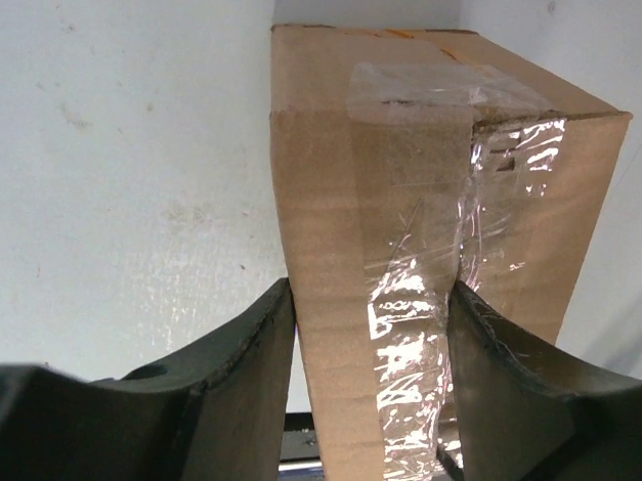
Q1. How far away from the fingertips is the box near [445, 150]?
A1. About 5.8 centimeters.

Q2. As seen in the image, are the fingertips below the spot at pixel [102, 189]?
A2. Yes.

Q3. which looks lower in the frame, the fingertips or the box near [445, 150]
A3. The fingertips.

